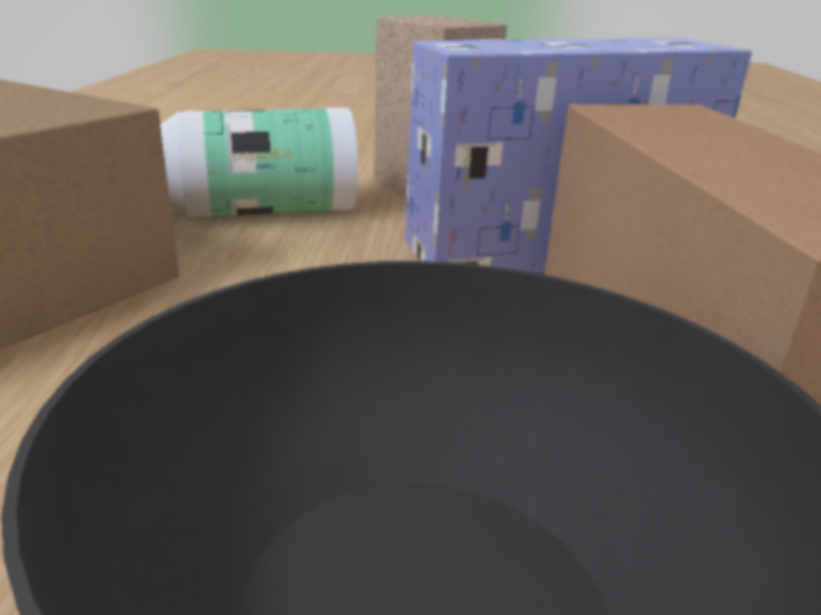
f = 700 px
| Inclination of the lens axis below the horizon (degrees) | 26° |
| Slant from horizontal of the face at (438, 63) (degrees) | 90° |
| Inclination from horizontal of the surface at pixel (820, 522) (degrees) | 79° |
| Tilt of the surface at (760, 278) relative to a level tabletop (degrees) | 90° |
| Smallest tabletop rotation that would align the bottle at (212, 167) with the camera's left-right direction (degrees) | 14° |
